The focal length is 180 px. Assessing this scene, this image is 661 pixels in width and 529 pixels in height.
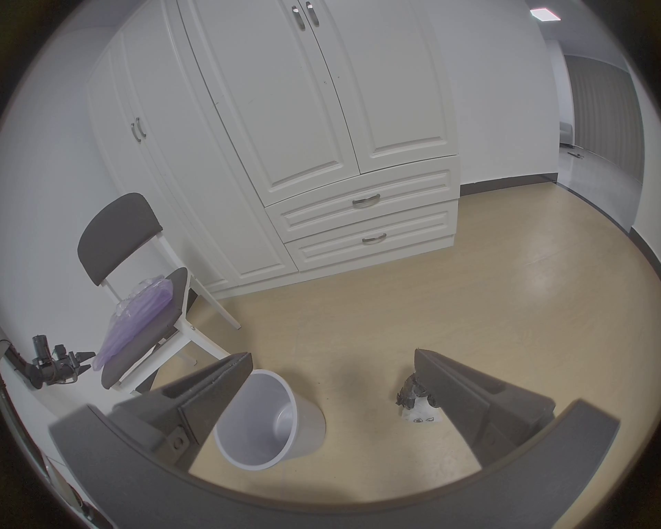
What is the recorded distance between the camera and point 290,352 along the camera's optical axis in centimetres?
65.3

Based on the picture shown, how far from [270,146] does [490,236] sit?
3.658 ft

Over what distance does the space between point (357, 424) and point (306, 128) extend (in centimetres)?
92.2

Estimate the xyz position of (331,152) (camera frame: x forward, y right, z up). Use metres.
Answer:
(0.553, 0.003, 0.389)

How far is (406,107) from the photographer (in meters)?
0.442

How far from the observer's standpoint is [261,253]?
0.835 metres

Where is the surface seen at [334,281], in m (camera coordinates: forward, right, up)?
(0.893, 0.018, -0.082)

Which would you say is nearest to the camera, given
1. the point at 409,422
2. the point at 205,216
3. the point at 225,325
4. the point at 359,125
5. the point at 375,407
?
the point at 409,422

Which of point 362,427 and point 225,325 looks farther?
point 225,325

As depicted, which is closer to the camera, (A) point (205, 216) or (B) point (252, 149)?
(B) point (252, 149)

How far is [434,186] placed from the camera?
1.982 ft

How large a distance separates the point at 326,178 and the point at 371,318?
55.0 centimetres

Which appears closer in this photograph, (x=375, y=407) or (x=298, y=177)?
(x=375, y=407)

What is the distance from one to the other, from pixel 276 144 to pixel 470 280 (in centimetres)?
90.7

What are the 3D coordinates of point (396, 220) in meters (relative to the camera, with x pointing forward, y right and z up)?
(0.711, 0.273, 0.184)

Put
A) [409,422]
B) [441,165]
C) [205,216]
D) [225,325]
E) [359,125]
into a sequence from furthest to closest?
[225,325], [205,216], [441,165], [359,125], [409,422]

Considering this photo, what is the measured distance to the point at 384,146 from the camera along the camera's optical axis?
20.99 inches

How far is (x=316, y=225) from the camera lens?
0.731m

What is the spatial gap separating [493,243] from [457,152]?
508 mm

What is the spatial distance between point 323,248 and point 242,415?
0.692 meters

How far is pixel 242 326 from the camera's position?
84.1cm

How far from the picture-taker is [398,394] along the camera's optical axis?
1.212 ft

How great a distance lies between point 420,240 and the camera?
769 millimetres
